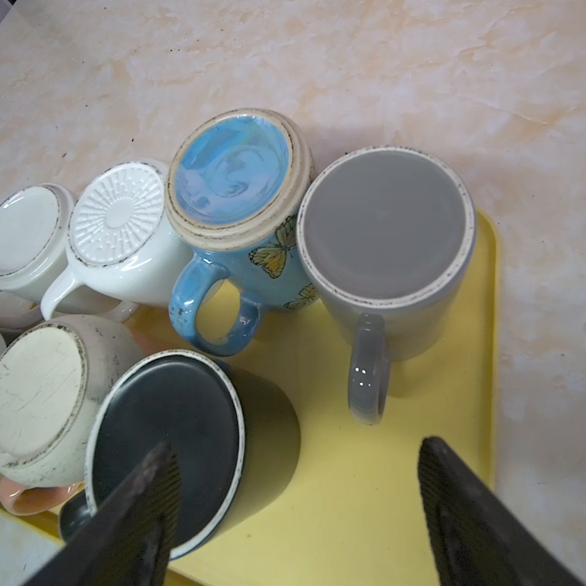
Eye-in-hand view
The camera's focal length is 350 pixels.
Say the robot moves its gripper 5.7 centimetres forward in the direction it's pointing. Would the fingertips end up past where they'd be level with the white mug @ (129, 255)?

no

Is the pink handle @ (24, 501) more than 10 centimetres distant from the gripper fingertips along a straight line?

yes

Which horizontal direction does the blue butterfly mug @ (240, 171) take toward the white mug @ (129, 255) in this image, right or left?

left

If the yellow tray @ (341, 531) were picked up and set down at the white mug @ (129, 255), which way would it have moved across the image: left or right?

left

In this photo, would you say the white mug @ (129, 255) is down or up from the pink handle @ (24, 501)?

up

